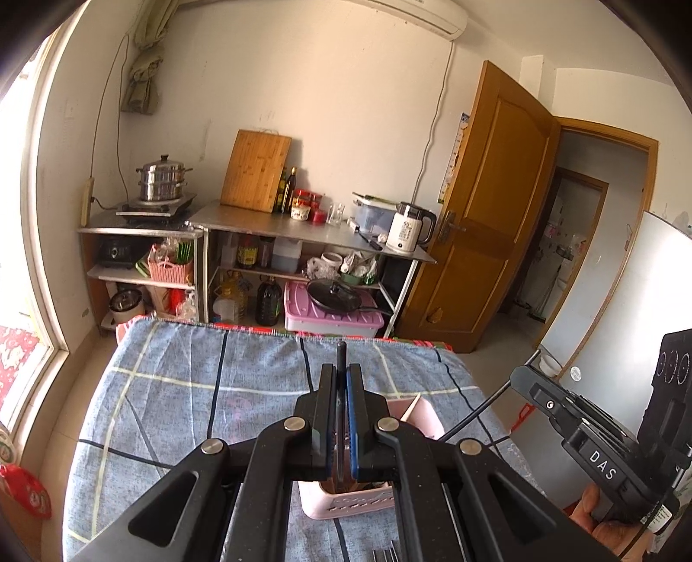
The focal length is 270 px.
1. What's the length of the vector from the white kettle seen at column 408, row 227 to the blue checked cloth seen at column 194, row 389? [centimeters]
110.1 centimeters
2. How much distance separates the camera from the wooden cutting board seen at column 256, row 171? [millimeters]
1254 millimeters
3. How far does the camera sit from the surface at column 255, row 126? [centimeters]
116.8 centimeters
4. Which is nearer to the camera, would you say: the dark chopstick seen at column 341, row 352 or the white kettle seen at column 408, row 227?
the dark chopstick
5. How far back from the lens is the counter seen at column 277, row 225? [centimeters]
118.3 centimeters
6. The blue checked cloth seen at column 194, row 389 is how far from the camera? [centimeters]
37.1 centimeters
